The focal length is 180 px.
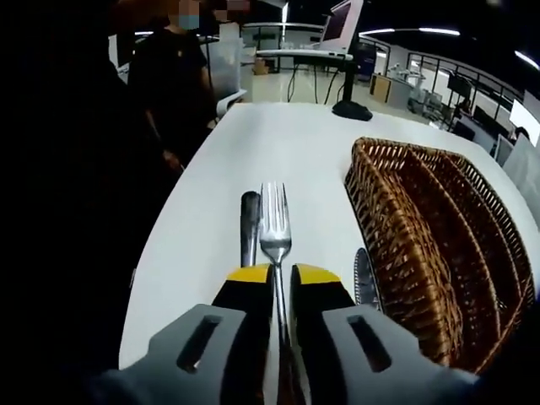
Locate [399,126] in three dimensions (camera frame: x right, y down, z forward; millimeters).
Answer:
(316, -163, 371)

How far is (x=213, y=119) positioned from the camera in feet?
2.515

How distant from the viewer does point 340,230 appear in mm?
149

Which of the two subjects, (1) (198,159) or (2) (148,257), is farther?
(1) (198,159)

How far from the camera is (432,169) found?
19.5 centimetres

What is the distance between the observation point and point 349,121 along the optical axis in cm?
35.6

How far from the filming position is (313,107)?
16.24 inches

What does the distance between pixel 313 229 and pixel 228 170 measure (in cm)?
12.4

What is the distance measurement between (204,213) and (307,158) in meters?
0.147

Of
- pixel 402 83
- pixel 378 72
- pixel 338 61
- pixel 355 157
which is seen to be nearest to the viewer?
pixel 355 157

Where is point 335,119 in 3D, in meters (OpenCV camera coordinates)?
(0.124, -0.151, 0.359)

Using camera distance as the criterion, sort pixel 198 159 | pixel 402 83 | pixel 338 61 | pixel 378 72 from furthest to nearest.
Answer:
pixel 378 72 > pixel 402 83 > pixel 338 61 > pixel 198 159

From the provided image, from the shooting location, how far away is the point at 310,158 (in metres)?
0.234

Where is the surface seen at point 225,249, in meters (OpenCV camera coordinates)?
(-0.043, 0.049, 0.133)

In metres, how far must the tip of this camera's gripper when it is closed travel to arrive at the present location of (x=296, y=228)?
0.030

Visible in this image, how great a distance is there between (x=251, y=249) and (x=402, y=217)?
0.113 m

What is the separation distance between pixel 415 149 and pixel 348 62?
363 mm

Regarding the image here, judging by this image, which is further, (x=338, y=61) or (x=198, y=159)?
(x=338, y=61)

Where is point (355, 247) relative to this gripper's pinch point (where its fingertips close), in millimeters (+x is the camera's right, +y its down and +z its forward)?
(53, -5, 8)

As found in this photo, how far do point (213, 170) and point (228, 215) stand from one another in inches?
3.12

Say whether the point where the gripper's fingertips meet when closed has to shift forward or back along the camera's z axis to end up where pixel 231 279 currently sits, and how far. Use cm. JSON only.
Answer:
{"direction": "back", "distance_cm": 3.7}

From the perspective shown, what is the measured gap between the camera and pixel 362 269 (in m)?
0.119

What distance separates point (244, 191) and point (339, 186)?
104 mm

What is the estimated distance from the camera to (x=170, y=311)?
0.087 meters

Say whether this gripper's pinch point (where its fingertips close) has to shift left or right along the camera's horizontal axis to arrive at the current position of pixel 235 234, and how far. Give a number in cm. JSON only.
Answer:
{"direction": "left", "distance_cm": 4.8}

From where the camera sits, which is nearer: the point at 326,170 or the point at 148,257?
the point at 148,257

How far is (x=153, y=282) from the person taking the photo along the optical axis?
0.102m
